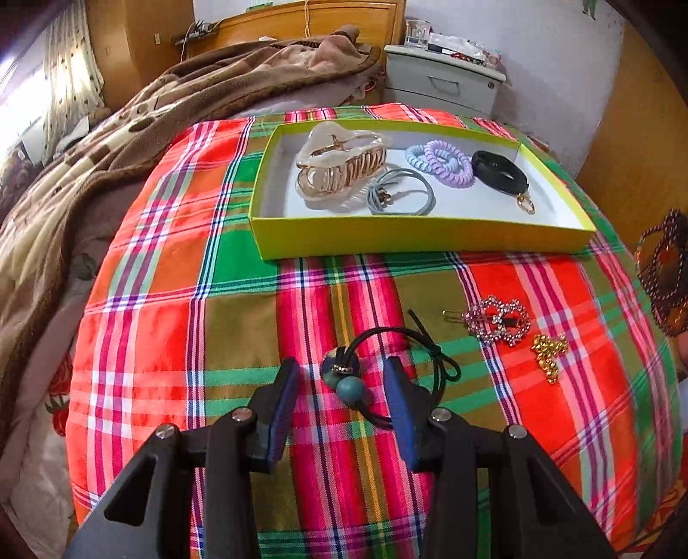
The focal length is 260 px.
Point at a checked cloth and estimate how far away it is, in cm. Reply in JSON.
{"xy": [189, 323], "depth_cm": 13.4}
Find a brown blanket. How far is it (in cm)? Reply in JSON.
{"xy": [218, 84], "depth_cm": 36.8}
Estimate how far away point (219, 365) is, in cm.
12.3
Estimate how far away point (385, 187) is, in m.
0.197
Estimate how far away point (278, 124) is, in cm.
27.2
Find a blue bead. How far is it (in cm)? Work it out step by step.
Position in the image: (349, 389)
Edge pixels: (341, 401), (360, 378)
Size in the image = √((360 − 341)² + (401 − 378)²) = 30 px
Physical size ≈ 1.3 cm
Distance = focal length × physical size / size in the image = 260 × 1.3 / 30 = 11.3 cm
